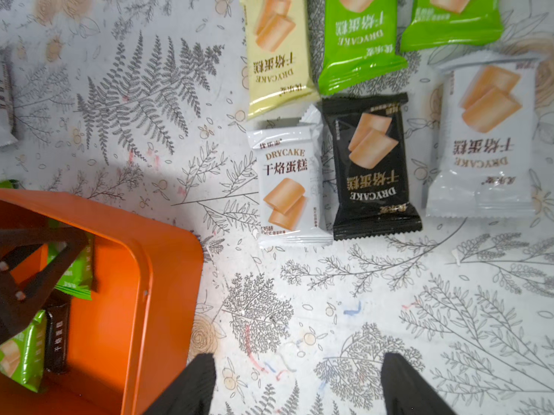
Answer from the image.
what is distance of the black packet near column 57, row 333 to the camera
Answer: It's about 237mm away.
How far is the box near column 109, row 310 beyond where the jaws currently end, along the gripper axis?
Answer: Close to 114mm.
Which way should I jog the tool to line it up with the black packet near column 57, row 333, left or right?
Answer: Left!
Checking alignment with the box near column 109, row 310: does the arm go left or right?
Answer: Left, I think.
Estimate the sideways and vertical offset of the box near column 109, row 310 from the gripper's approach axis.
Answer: The alignment correction needed for the box near column 109, row 310 in the gripper's own frame is 179mm to the left and 86mm down.
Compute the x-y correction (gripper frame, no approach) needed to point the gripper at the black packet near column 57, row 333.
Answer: The gripper should go 229mm to the left and 105mm down.
